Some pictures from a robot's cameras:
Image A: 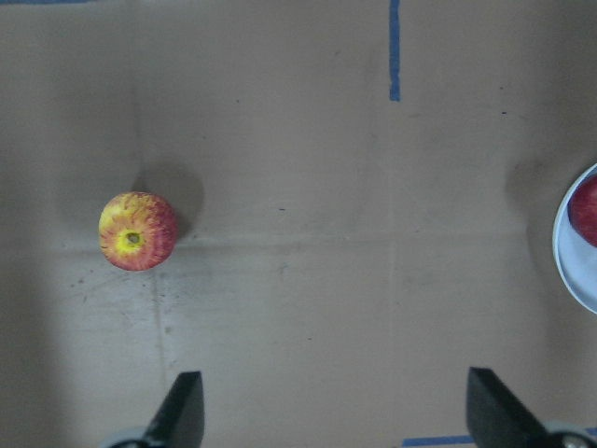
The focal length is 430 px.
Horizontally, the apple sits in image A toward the left.
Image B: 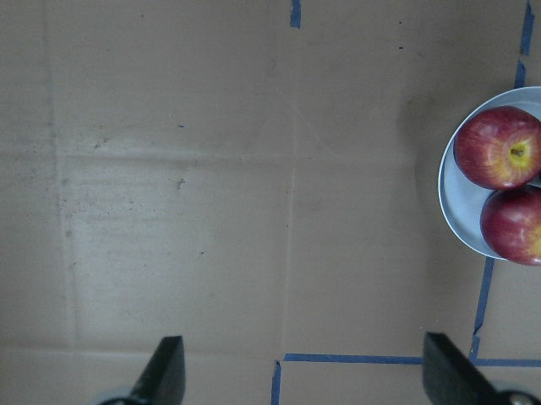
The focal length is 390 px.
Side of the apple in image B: right.
